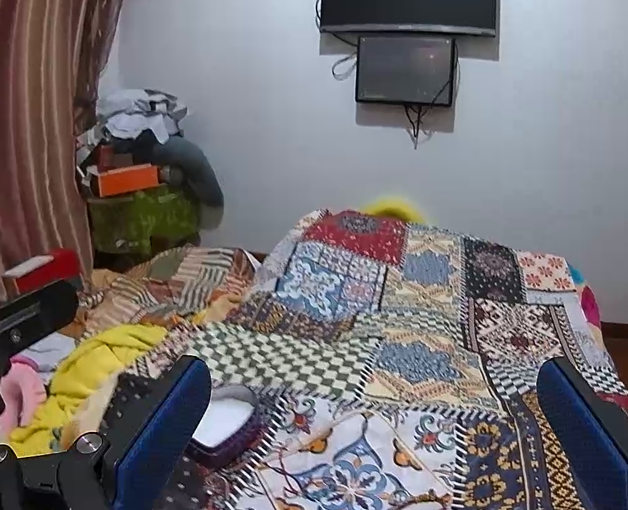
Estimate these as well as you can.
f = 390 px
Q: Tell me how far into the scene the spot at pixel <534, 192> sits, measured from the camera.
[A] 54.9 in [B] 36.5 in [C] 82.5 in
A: [A] 54.9 in
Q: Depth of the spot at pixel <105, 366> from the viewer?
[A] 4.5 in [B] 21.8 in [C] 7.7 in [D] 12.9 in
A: [B] 21.8 in
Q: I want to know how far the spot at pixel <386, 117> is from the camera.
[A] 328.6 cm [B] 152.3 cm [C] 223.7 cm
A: [B] 152.3 cm
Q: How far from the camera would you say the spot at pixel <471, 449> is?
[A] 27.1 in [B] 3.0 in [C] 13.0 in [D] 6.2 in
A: [C] 13.0 in
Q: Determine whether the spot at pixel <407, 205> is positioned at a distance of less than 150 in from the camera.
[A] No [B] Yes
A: [B] Yes
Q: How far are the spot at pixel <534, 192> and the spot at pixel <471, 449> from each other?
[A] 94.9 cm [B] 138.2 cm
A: [B] 138.2 cm
